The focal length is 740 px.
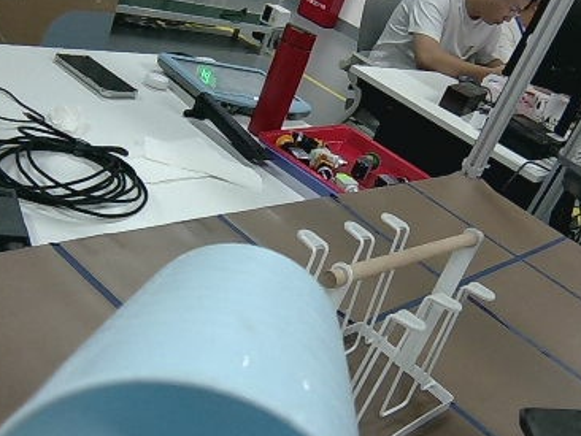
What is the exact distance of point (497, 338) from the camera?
0.924 meters

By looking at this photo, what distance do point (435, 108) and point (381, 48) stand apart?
74.6 cm

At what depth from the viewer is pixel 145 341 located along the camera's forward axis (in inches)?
5.67

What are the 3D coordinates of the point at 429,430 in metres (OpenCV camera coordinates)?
(0.134, 0.206, 0.708)

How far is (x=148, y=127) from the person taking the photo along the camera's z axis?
4.210ft

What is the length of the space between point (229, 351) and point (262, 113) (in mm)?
1291

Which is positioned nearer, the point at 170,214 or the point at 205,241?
the point at 205,241

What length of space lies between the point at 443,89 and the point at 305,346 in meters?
2.364

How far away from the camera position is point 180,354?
137mm

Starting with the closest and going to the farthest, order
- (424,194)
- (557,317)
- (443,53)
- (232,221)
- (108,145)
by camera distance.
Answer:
(232,221) < (557,317) < (108,145) < (424,194) < (443,53)

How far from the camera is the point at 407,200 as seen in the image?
4.002ft

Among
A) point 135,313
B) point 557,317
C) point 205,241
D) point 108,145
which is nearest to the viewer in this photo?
point 135,313

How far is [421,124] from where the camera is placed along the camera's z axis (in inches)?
87.63

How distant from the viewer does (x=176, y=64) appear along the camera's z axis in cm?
153.8

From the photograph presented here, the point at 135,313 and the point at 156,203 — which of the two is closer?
the point at 135,313

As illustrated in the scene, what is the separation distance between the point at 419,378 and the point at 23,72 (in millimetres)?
904

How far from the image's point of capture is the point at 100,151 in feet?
3.619

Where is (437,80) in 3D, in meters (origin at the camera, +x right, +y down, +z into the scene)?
(0.504, -0.474, 2.516)

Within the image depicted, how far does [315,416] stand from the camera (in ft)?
0.440

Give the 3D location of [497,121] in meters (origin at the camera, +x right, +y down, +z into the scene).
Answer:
(0.390, -0.182, 1.378)

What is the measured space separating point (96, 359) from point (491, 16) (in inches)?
106.74

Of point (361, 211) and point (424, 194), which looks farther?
point (424, 194)

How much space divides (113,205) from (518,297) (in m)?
0.586
